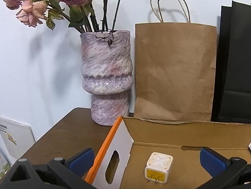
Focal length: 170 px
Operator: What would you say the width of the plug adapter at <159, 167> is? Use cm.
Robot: approx. 4.2 centimetres
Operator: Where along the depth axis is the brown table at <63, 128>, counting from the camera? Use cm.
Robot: approx. 42.8 centimetres
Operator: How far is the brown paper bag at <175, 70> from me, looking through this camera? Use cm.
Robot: approx. 40.0 centimetres
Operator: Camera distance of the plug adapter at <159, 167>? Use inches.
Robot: approx. 10.5 inches
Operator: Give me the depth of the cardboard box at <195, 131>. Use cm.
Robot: approx. 34.7 centimetres
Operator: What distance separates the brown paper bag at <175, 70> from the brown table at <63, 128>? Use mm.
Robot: approx. 343 millimetres
